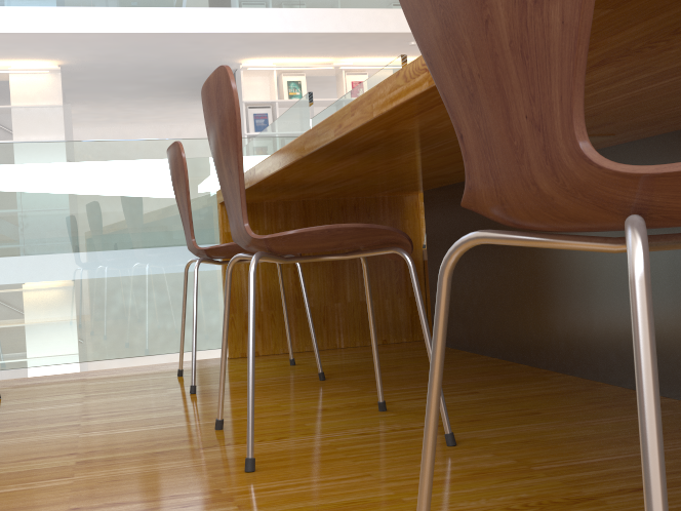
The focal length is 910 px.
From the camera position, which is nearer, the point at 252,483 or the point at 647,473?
the point at 647,473

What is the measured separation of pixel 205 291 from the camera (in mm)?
3291

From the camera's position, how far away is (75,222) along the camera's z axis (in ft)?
10.3

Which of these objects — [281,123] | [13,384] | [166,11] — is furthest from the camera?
[166,11]

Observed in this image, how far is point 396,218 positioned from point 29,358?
1.40 m

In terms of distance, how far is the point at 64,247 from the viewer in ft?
10.3

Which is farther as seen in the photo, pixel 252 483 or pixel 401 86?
pixel 252 483

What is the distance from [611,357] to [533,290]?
0.41 metres

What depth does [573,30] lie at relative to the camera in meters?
0.55

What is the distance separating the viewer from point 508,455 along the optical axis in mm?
1516

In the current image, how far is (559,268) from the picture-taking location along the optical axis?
7.74 ft

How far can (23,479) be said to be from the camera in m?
1.57

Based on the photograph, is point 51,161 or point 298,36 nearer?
point 51,161

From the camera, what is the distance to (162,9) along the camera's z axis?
7.79 meters

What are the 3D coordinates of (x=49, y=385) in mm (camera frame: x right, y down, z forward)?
(-909, 405, 2851)

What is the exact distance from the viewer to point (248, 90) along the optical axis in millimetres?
9492

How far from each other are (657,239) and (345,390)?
173cm

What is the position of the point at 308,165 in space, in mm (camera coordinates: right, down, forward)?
(-74, -205, 2077)

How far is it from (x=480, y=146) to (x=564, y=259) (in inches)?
66.7

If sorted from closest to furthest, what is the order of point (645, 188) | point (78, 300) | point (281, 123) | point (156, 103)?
point (645, 188) → point (78, 300) → point (281, 123) → point (156, 103)

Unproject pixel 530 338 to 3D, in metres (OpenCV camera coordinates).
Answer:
(0.53, 0.23, 2.54)

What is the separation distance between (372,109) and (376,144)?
1.10 feet

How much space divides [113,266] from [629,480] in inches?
88.6
